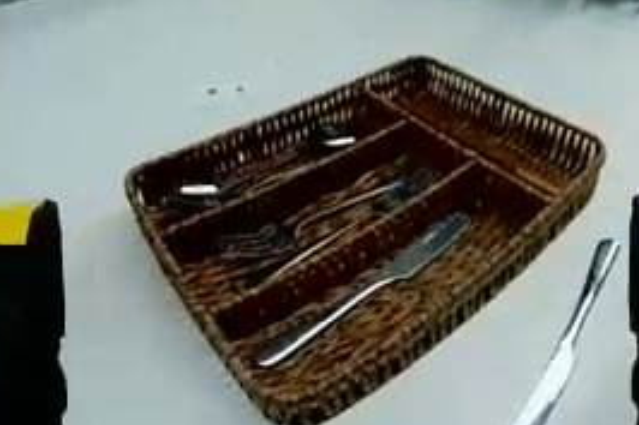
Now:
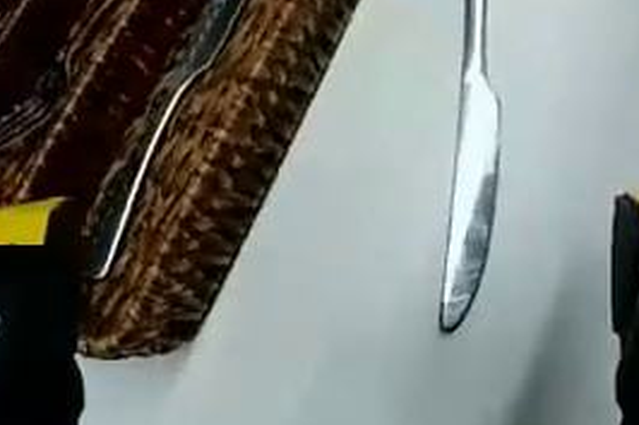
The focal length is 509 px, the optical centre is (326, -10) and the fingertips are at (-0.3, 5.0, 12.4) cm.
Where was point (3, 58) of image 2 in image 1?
[255, 202]
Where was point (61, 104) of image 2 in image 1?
[280, 251]
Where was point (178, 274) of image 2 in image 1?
[345, 383]
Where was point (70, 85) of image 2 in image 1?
[297, 244]
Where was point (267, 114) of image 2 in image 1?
[435, 320]
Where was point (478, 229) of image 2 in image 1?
out of view
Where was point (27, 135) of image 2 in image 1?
[241, 256]
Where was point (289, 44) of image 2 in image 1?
[473, 287]
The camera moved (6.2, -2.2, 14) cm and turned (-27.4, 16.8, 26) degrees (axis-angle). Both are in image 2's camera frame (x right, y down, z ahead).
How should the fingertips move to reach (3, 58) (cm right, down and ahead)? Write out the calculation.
Same point in image 1: (255, 202)
Lens distortion: too large to triangulate
Estimated depth ≈ 25.5 cm
Right of the camera ≈ -19.2 cm
Down from the camera ≈ 4.1 cm
From the fingertips = (right, down, depth) - fingertips = (-19.2, 4.1, 25.5) - (-0.3, 5.0, 12.4) = (-18.9, -0.9, 13.1) cm
Would closing now pinch that exact spot? no
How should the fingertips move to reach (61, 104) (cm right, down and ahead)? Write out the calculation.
Same point in image 1: (280, 251)
Lens distortion: too large to triangulate
Estimated depth ≈ 26.2 cm
Right of the camera ≈ -15.5 cm
Down from the camera ≈ 6.7 cm
From the fingertips = (right, down, depth) - fingertips = (-15.5, 6.7, 26.2) - (-0.3, 5.0, 12.4) = (-15.2, 1.7, 13.8) cm
Would closing now pinch that exact spot? no
